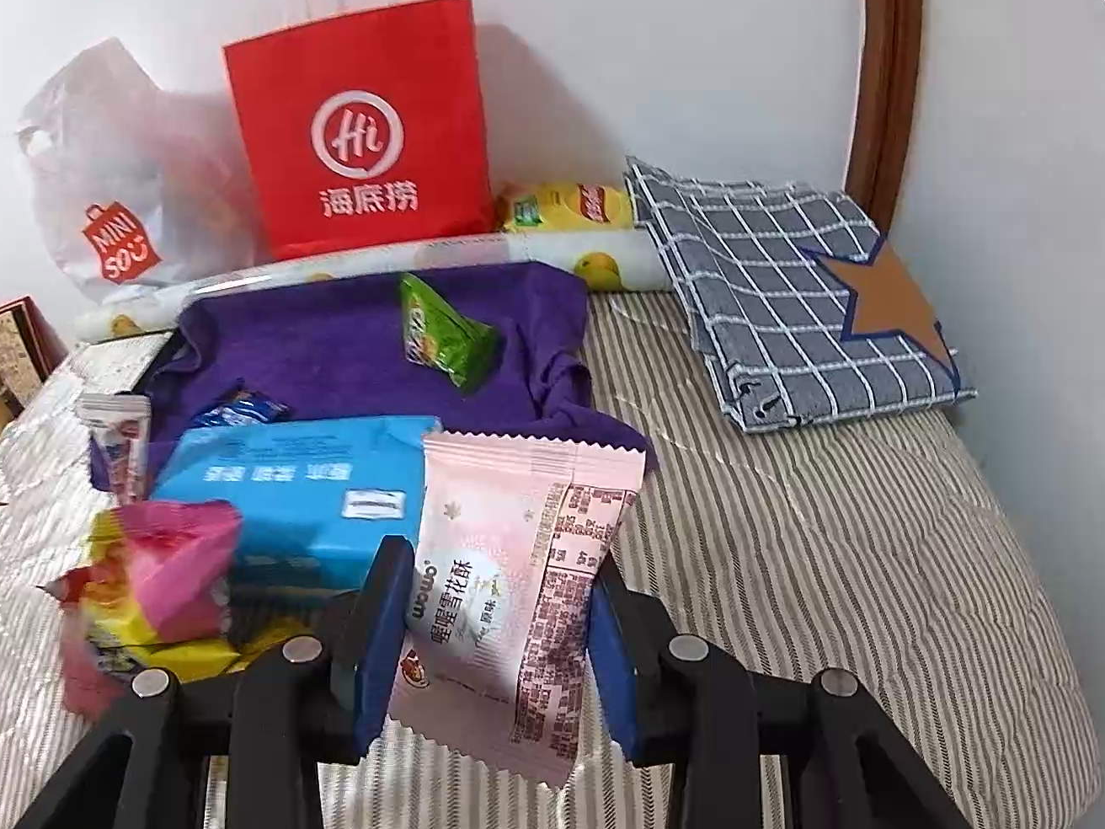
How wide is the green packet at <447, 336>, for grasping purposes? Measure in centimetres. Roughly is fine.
5 cm.

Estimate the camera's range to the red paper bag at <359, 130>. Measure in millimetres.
401 mm.

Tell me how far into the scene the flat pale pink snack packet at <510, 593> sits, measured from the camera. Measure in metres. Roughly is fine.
0.10 m.

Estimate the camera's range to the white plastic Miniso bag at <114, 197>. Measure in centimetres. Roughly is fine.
38 cm.

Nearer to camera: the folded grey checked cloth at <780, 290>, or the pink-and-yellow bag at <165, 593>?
The pink-and-yellow bag.

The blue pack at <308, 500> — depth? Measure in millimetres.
221 mm.

